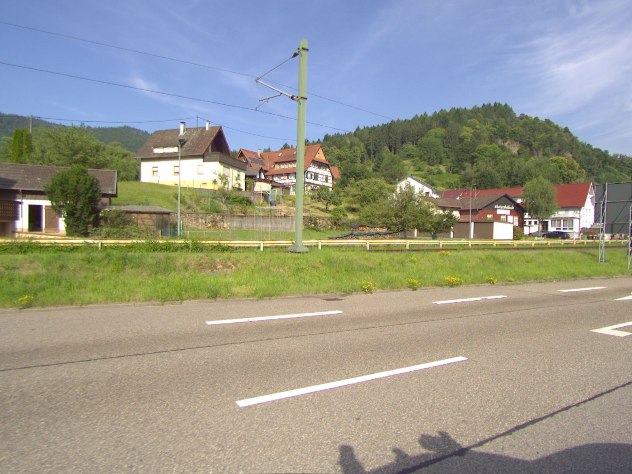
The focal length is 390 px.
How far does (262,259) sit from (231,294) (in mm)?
2823

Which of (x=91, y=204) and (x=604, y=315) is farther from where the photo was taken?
(x=91, y=204)

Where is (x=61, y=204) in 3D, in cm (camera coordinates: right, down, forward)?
(-1794, -217, 2684)

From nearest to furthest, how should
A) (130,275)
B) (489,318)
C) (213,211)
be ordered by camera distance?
1. (489,318)
2. (130,275)
3. (213,211)

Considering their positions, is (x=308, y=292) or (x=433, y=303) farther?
(x=308, y=292)

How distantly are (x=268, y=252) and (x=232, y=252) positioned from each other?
1.13 m

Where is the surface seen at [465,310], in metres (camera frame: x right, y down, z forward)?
(2.93, 1.39, 7.73)

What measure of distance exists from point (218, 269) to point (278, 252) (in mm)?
2334

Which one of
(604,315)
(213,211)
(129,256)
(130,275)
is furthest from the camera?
(213,211)

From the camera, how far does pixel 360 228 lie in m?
34.9

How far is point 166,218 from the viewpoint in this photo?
102ft

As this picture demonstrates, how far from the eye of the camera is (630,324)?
6810mm

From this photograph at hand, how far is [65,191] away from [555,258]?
31050mm

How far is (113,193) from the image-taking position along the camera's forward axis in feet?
127

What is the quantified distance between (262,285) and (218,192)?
4128cm

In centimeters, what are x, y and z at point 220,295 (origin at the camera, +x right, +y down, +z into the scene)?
(-217, 128, 871)

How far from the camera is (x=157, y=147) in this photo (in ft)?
194

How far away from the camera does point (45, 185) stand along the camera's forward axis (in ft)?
85.2

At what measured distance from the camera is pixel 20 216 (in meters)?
29.2

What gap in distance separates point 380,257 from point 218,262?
19.6 ft

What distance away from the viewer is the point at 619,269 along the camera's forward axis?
19.9 meters

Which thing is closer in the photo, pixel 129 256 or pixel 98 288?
pixel 98 288

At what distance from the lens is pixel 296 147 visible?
13.8 meters
